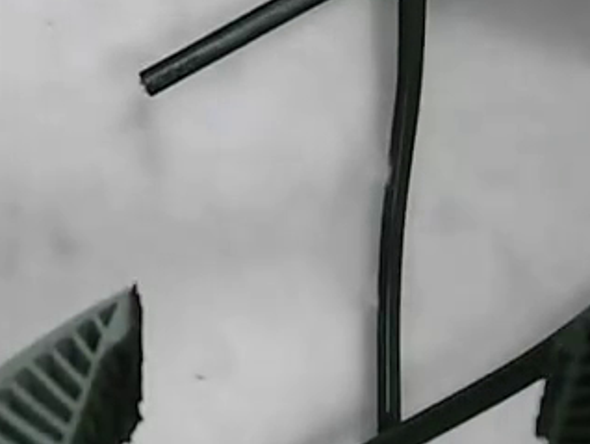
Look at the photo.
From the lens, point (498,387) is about one hundred fifty-four millimetres away.
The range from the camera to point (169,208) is one hundred fifty-one millimetres.
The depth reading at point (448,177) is one hundred fifty-two millimetres.
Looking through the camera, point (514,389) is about one hundred fifty-five millimetres away.
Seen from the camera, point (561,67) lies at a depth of one hundred fifty-one millimetres.
